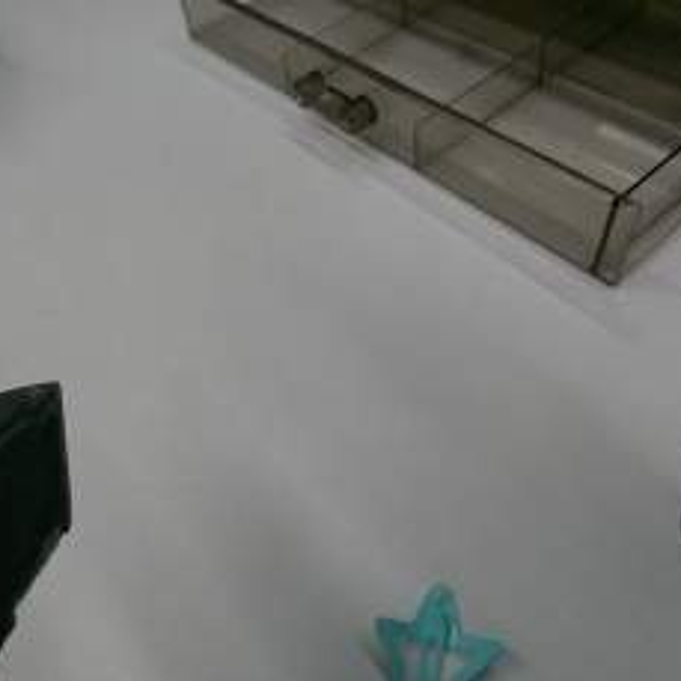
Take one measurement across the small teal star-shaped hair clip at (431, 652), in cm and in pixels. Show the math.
Real size ~ 2.2 cm
Edges: (392, 658), (498, 642)
Size in the image = sqrt((498 - 392)**2 + (658 - 642)**2) = 107 px
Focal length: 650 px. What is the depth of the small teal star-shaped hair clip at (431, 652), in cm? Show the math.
Depth = focal length * real size / size in the image = 650 * 2.2 / 107 = 13.4 cm
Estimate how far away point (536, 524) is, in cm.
14.9
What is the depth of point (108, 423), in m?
0.179
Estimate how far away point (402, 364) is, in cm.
17.9
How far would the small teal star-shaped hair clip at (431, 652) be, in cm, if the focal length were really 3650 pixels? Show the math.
Depth = focal length * real size / size in the image = 3650 * 2.2 / 107 = 75.0 cm
